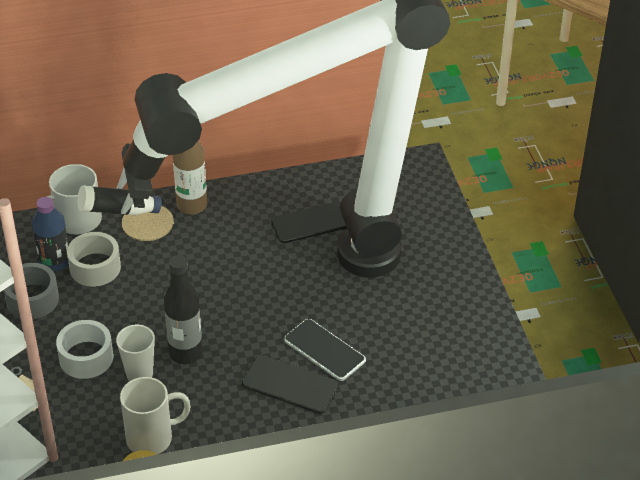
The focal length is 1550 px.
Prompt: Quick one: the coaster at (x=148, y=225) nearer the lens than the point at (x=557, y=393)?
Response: No

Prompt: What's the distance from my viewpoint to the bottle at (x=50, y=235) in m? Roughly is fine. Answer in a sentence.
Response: The distance from the camera to the bottle at (x=50, y=235) comes out to 2.8 meters.

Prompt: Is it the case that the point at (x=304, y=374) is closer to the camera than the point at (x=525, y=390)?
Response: No

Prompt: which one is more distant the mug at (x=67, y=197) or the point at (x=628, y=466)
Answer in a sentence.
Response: Between the mug at (x=67, y=197) and the point at (x=628, y=466), the object deeper in the scene is the mug at (x=67, y=197).

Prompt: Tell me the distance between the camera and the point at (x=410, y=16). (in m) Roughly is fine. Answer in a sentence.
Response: Seen from the camera, the point at (x=410, y=16) lies at a depth of 2.5 meters.

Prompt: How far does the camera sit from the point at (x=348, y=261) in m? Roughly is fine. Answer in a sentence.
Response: The estimated depth of the point at (x=348, y=261) from the camera is 2.9 meters.

